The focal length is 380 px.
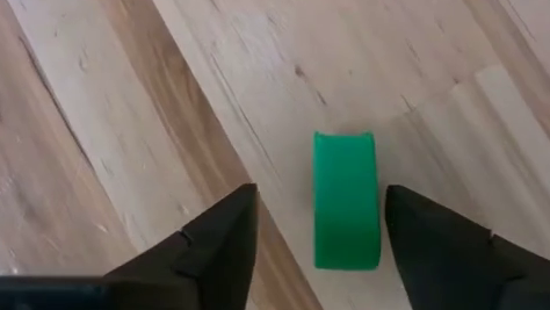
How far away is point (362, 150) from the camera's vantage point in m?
0.104

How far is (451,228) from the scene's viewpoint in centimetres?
7.7

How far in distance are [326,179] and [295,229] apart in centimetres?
2.5

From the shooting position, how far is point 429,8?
11.8cm

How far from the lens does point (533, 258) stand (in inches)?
2.53

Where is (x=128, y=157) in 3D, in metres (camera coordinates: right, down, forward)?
(-0.048, 0.001, 0.124)

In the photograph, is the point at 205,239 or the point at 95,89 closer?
the point at 205,239

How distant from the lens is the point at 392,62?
118 millimetres

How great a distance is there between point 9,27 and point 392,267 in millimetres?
150

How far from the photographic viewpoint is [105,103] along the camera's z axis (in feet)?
0.412

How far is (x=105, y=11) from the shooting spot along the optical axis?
0.415ft

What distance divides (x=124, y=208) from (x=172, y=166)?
2.1cm

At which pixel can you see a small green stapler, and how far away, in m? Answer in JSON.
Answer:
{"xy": [346, 201], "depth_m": 0.101}

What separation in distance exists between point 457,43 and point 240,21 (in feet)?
0.231

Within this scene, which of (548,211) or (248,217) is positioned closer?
(248,217)

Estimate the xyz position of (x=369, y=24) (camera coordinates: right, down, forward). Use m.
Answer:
(0.031, -0.042, 0.119)

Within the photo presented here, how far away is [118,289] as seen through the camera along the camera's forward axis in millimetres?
37
